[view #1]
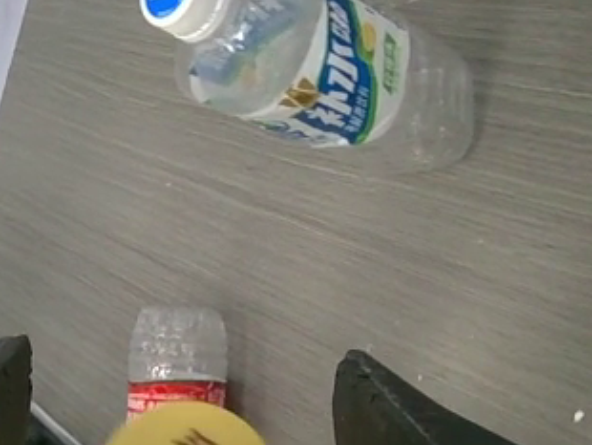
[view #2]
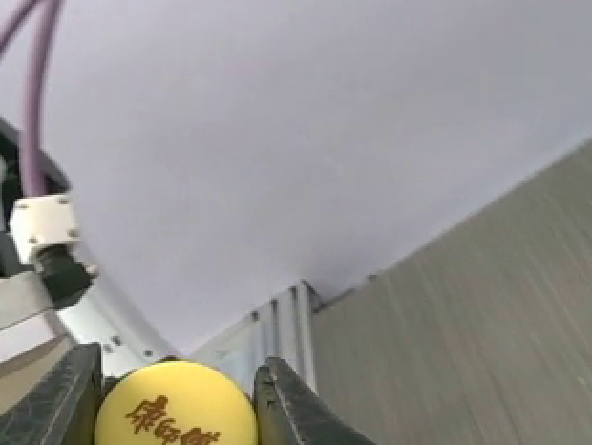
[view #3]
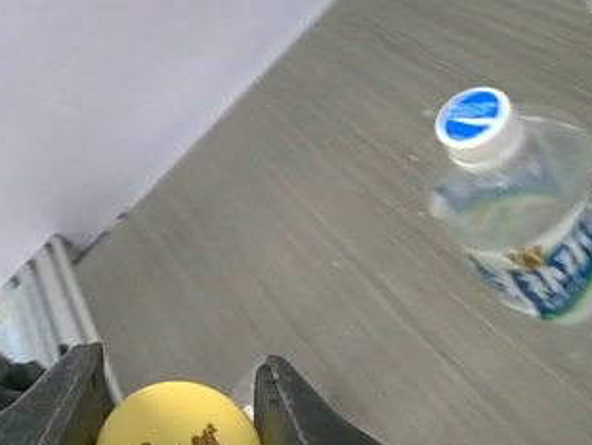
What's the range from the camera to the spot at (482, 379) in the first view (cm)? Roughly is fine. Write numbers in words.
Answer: thirty-nine centimetres
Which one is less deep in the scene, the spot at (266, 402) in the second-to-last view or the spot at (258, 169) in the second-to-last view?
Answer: the spot at (266, 402) in the second-to-last view
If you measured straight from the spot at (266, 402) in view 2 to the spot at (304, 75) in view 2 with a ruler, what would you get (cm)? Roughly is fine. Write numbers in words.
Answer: sixty-nine centimetres
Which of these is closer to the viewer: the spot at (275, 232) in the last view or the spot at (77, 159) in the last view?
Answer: the spot at (275, 232) in the last view
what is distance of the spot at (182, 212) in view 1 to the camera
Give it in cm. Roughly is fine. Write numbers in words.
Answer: fifty-three centimetres
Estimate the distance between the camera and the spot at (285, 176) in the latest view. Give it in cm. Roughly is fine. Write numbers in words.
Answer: sixty-eight centimetres
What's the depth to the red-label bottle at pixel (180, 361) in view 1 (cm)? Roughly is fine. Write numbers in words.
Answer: forty-five centimetres
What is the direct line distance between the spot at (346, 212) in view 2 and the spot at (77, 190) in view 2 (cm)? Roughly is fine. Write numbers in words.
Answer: thirty-one centimetres
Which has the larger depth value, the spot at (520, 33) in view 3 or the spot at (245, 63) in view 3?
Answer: the spot at (245, 63) in view 3
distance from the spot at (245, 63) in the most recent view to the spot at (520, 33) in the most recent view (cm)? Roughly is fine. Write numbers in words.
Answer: thirty-three centimetres
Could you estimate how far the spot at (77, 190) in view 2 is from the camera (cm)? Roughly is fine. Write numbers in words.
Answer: eighty-three centimetres
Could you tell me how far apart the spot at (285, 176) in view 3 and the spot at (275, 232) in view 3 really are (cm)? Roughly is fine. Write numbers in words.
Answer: six centimetres
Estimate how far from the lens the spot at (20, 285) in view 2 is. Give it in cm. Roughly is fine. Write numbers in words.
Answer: twenty-two centimetres
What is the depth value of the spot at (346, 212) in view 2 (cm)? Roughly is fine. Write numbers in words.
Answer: eighty-six centimetres
